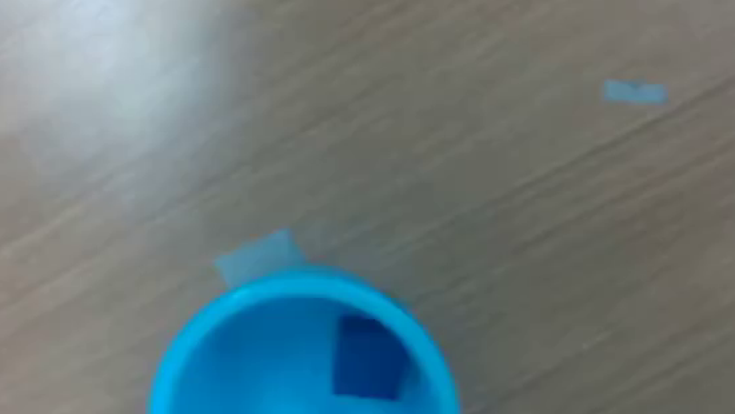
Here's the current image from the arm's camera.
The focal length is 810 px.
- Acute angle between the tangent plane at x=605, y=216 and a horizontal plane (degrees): 0
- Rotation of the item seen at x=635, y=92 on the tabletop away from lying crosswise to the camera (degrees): 6
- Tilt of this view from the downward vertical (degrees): 5
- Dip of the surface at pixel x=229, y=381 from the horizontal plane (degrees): 69
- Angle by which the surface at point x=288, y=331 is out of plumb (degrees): 83
